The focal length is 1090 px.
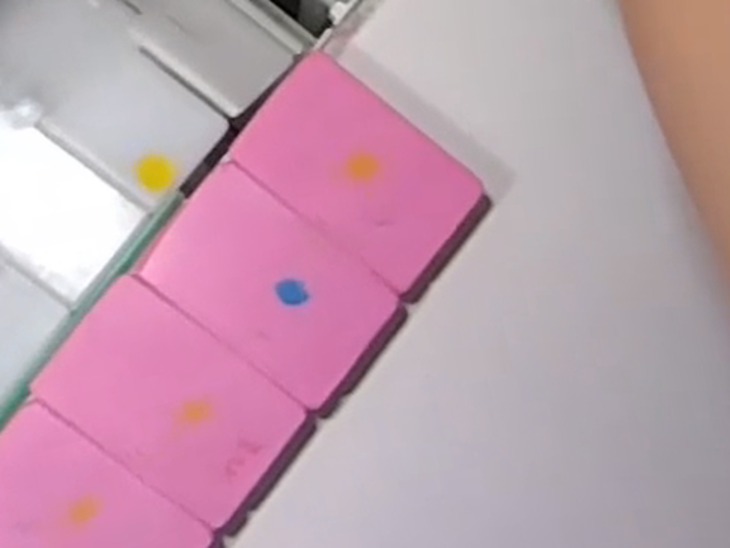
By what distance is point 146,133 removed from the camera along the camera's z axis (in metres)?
0.342

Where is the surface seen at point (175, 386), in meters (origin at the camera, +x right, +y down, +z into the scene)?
(-0.056, 0.033, 0.326)

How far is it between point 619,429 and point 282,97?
151mm

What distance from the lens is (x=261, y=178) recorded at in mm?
335

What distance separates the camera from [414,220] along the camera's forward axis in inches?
13.40

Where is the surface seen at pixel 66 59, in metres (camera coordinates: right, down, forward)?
(-0.092, -0.066, 0.341)

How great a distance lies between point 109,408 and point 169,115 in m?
0.093

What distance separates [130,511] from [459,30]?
18.4cm

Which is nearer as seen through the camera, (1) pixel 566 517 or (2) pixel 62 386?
(2) pixel 62 386

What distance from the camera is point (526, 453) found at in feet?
1.191

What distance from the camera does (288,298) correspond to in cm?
33.2

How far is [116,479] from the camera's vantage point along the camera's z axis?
12.61 inches

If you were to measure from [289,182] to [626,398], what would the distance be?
128 mm

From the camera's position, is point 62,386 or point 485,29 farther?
point 485,29

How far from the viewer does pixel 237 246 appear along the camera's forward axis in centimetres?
33.2

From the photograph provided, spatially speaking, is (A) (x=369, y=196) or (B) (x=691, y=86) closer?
(B) (x=691, y=86)

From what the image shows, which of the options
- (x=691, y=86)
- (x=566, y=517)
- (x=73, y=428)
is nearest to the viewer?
(x=691, y=86)

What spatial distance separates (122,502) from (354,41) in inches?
6.48

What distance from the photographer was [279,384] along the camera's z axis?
33.0 cm

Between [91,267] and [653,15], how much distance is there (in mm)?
186

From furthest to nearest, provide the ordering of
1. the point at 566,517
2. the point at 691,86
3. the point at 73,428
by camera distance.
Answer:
the point at 566,517, the point at 73,428, the point at 691,86

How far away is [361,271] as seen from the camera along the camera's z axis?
0.336 metres

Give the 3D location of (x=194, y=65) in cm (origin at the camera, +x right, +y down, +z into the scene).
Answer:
(-5.4, -6.7, 35.1)
